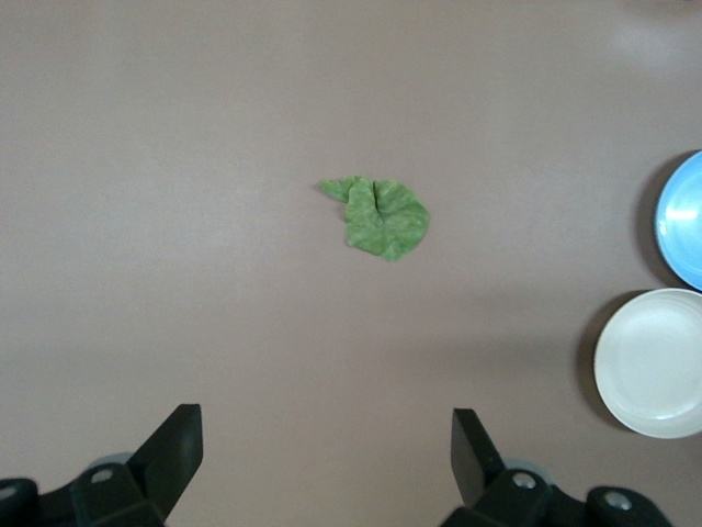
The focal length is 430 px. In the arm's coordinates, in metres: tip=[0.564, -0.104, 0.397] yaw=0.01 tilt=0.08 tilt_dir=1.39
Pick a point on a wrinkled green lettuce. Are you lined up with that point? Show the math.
Wrinkled green lettuce: pixel (386, 219)
Going straight down, the gripper lands at: (343, 311)
Offset right in the image ≈ 0.059 m
Offset up in the image ≈ 0.122 m
Image right, in the arm's axes = (cos(yaw), sin(yaw)) = (cos(0.01), sin(0.01)) = (1.000, 0.010)
Image up, in the arm's axes = (-sin(yaw), cos(yaw)) = (-0.010, 1.000)
Move = offset right × image right + offset up × image up = 0.059 × (1.000, 0.010) + 0.122 × (-0.010, 1.000) = (0.058, 0.123) m
Goal = tip + move = (0.564, -0.104) + (0.058, 0.123) = (0.622, 0.019) m
Distance to move = √(0.058² + 0.123²) = 0.136 m
Lined up (within 0.02 m)? 0.136 ≥ 0.02, so no
